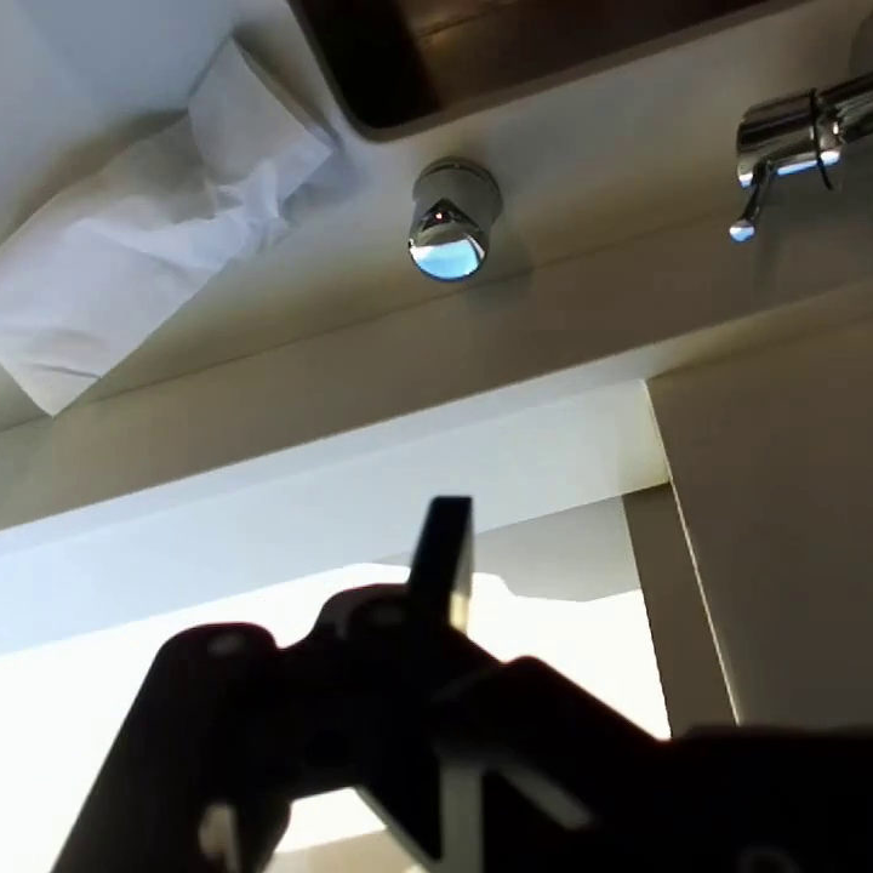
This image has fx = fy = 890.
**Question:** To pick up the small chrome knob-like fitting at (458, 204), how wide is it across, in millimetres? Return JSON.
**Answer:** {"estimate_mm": 40}

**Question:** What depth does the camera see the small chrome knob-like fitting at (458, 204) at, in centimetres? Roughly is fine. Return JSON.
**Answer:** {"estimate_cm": 44}

